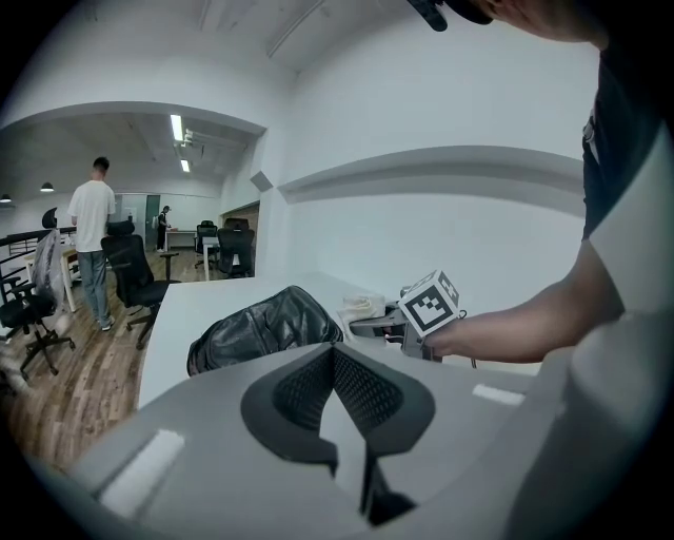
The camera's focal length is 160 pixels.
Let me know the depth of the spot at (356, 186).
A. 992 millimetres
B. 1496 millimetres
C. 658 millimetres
A.
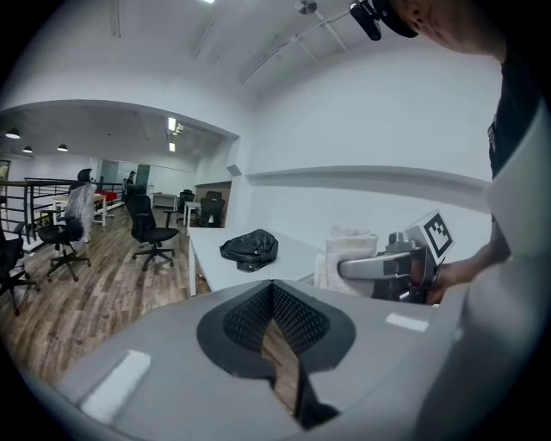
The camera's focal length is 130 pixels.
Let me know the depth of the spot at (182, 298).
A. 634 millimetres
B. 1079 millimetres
B.
